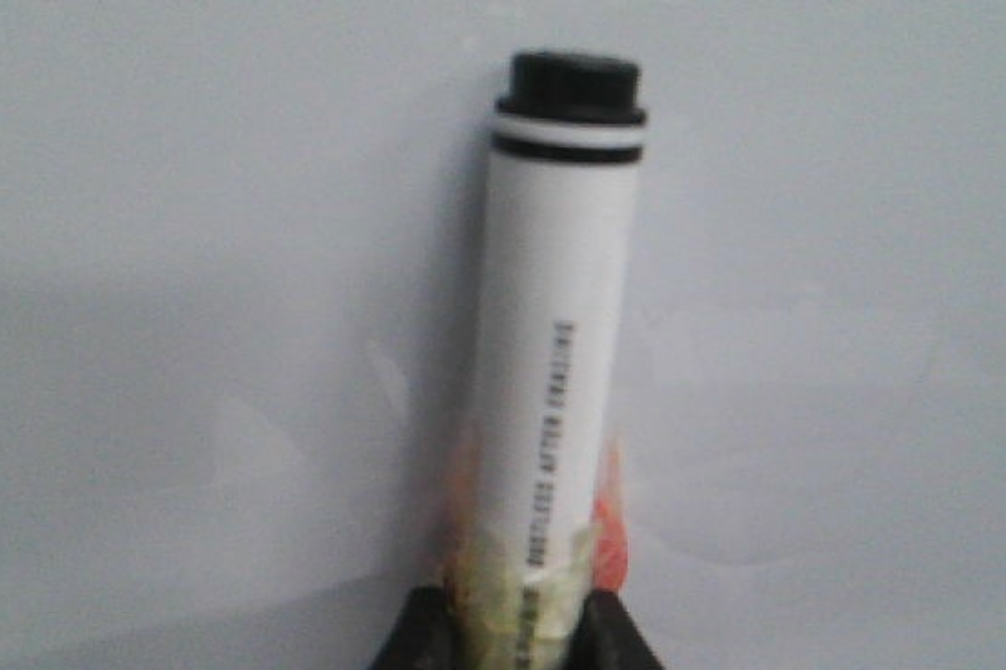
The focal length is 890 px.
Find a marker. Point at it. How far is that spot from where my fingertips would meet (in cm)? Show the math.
Where the fingertips would meet: at (512, 656), depth ≈ 11.6 cm
Marker: at (570, 122), depth ≈ 8.0 cm
Forward = object depth - fingertip depth = 8.0 - 11.6 = -3.6 cm
Right of the fingertips ≈ 0.5 cm
Down from the fingertips ≈ -5.8 cm
Straight-line distance = √(forward² + right² + down²) = √((-3.6)² + 0.5² + (-5.8)²) = 6.8 cm
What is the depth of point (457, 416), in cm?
11.3
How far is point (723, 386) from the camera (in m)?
0.12
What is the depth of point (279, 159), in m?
0.09
